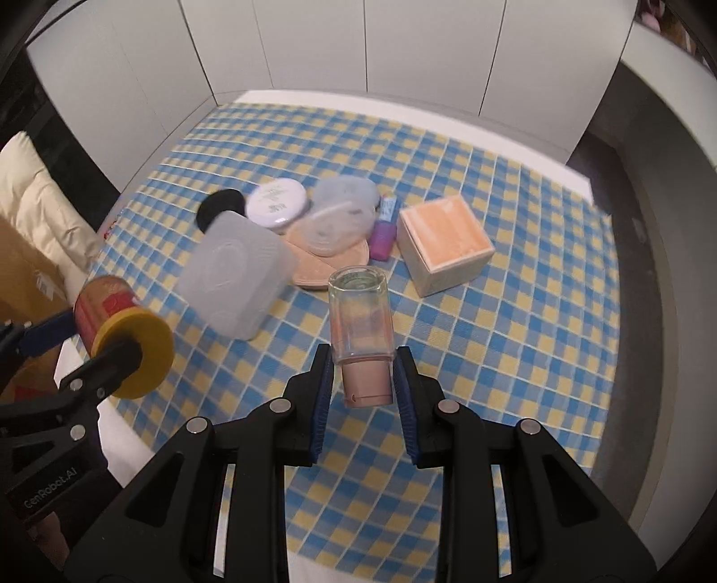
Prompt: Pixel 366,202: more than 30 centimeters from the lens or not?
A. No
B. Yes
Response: A. No

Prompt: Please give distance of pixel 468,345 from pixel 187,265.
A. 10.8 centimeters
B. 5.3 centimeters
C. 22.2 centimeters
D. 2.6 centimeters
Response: C. 22.2 centimeters

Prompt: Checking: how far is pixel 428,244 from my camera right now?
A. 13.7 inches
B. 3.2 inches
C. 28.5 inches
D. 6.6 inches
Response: D. 6.6 inches

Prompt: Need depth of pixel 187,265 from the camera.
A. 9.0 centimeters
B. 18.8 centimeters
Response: B. 18.8 centimeters

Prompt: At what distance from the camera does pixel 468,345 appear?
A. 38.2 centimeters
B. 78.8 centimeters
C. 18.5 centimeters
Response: C. 18.5 centimeters

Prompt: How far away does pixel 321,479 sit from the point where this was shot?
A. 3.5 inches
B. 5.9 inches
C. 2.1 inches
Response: B. 5.9 inches

